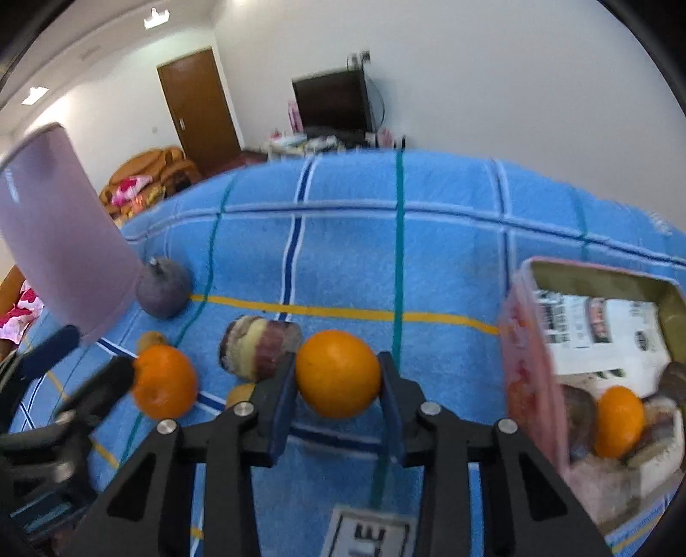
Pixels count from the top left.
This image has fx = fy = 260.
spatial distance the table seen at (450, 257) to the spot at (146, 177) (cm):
362.0
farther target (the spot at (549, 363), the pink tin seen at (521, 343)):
pink tin seen at (521, 343)
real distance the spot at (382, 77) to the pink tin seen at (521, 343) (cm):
163.4
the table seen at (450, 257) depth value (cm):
16.6
